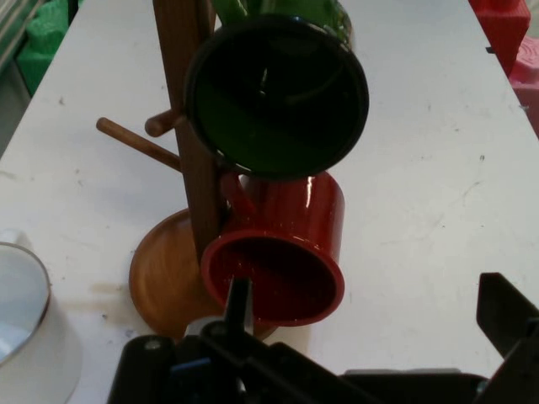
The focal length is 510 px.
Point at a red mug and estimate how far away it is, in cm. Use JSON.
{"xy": [290, 240], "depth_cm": 31.9}
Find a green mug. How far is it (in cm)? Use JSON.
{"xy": [278, 93], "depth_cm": 32.4}
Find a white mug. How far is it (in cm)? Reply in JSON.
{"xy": [40, 344], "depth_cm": 32.7}
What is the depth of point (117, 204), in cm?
51.4
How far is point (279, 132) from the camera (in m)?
0.304
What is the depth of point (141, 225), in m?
0.496
